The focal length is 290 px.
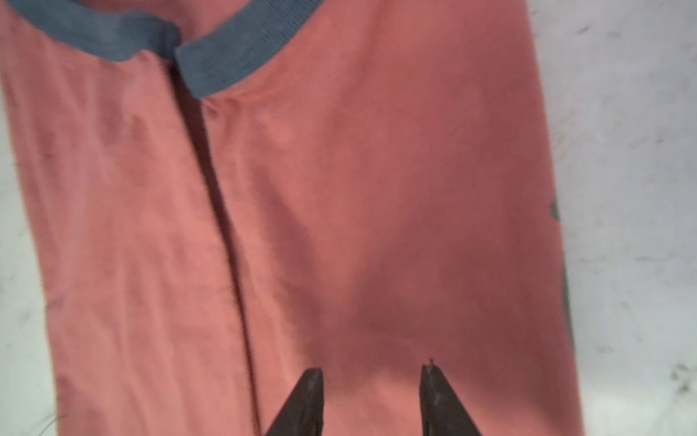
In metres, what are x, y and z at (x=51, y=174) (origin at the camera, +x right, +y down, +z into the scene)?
(-0.155, -0.021, 0.165)

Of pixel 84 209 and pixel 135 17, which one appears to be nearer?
pixel 135 17

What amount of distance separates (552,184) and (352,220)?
6.9cm

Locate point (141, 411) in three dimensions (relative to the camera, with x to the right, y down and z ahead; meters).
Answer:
(-0.103, 0.090, 0.154)

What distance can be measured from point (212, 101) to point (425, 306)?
11.0 cm

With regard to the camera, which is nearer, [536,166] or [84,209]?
[536,166]

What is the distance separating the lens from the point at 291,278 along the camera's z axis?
117mm

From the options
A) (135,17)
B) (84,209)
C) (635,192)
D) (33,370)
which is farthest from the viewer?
(33,370)

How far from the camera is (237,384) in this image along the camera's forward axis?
0.13 m

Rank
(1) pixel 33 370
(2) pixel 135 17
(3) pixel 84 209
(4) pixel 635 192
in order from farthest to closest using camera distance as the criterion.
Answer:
(1) pixel 33 370 → (3) pixel 84 209 → (2) pixel 135 17 → (4) pixel 635 192

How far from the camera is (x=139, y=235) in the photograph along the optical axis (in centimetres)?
14.3

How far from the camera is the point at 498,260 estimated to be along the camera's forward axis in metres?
0.10

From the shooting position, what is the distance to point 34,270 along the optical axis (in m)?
0.18

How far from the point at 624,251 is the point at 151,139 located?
18.3 centimetres

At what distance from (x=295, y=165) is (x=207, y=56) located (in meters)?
0.05

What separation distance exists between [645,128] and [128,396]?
0.24 m

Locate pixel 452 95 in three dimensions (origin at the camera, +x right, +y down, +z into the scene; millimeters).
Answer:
(36, -39, 98)

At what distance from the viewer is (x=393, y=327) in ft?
0.36

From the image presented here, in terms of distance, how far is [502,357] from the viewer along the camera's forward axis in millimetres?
98

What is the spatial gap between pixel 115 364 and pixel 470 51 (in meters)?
0.21

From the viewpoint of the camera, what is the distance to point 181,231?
13.4 centimetres

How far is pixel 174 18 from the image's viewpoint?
129 millimetres
